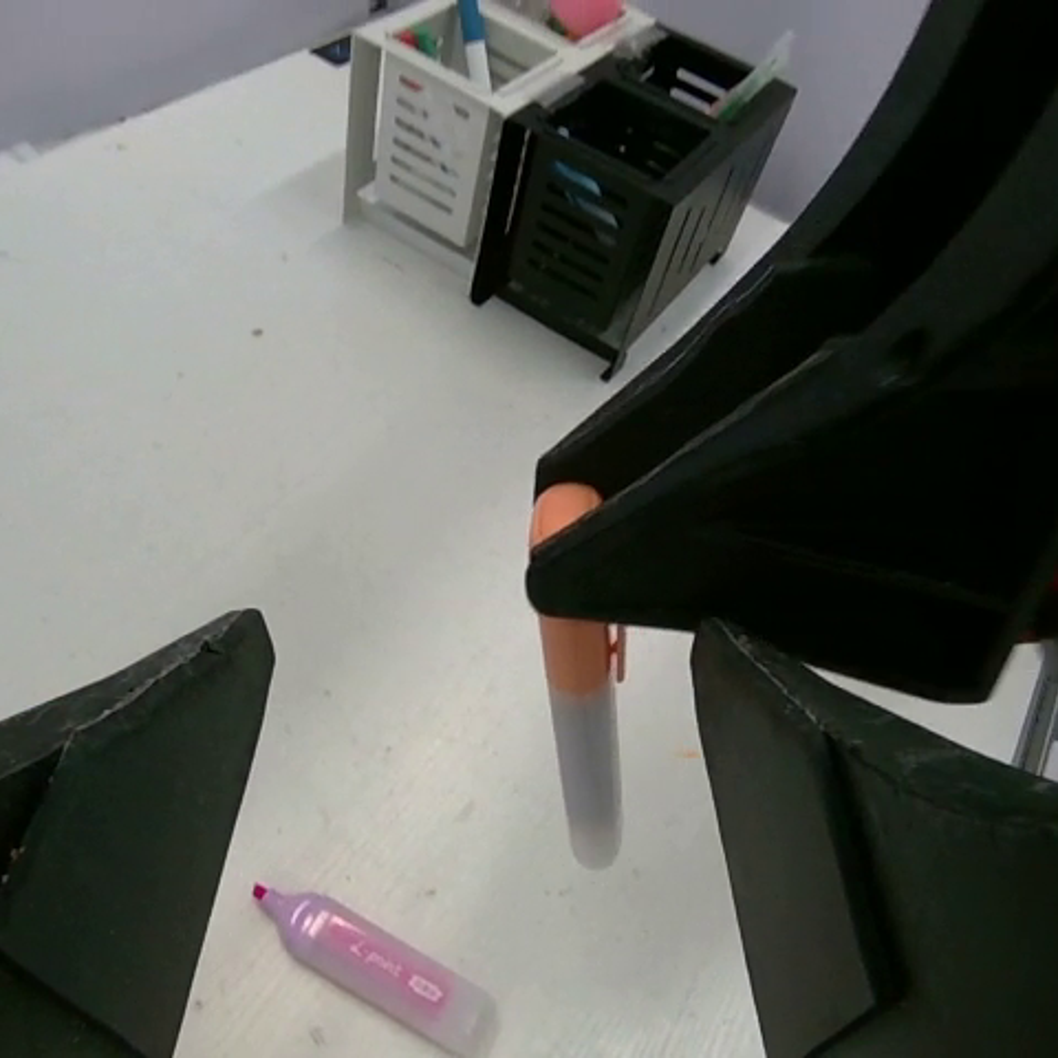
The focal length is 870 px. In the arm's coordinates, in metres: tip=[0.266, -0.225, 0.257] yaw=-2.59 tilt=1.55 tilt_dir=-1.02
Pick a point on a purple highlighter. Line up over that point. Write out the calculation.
Purple highlighter: pixel (336, 942)
Going straight down, the gripper lands at: (384, 948)
Gap right in the image ≈ -0.018 m
Gap up in the image ≈ 0.001 m
Image right, in the arm's axes = (cos(yaw), sin(yaw)) = (cos(-2.59), sin(-2.59)) = (-0.852, -0.524)
Image up, in the arm's axes = (-sin(yaw), cos(yaw)) = (0.524, -0.852)
Move = gap right · image right + gap up · image up = -0.018 · (-0.852, -0.524) + 0.001 · (0.524, -0.852) = (0.016, 0.009) m
Goal = tip + move = (0.266, -0.225) + (0.016, 0.009) = (0.282, -0.216) m
Length of the move = √(0.016² + 0.009²) = 0.018 m
Lined up before moving (within 0.02 m)? 0.018 < 0.02, so yes
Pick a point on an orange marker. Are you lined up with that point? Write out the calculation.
Orange marker: pixel (585, 660)
Going straight down, the gripper lands at: (384, 948)
Gap right in the image ≈ 0.025 m
Gap up in the image ≈ 0.010 m
Image right, in the arm's axes = (cos(yaw), sin(yaw)) = (cos(-2.59), sin(-2.59)) = (-0.852, -0.524)
Image up, in the arm's axes = (-sin(yaw), cos(yaw)) = (0.524, -0.852)
Move = gap right · image right + gap up · image up = 0.025 · (-0.852, -0.524) + 0.010 · (0.524, -0.852) = (-0.016, -0.022) m
Goal = tip + move = (0.266, -0.225) + (-0.016, -0.022) = (0.250, -0.247) m
Length of the move = √((-0.016)² + (-0.022)²) = 0.027 m
Lined up (within 0.02 m)? 0.027 ≥ 0.02, so no
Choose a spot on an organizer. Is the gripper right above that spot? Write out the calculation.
Organizer: pixel (624, 188)
Going straight down, the gripper lands at: (384, 948)
Gap right in the image ≈ 0.084 m
Gap up in the image ≈ 0.352 m
Image right, in the arm's axes = (cos(yaw), sin(yaw)) = (cos(-2.59), sin(-2.59)) = (-0.852, -0.524)
Image up, in the arm's axes = (-sin(yaw), cos(yaw)) = (0.524, -0.852)
Move = gap right · image right + gap up · image up = 0.084 · (-0.852, -0.524) + 0.352 · (0.524, -0.852) = (0.113, -0.344) m
Goal = tip + move = (0.266, -0.225) + (0.113, -0.344) = (0.379, -0.569) m
Length of the move = √(0.113² + (-0.344)²) = 0.362 m
Lined up (within 0.02 m)? 0.362 ≥ 0.02, so no
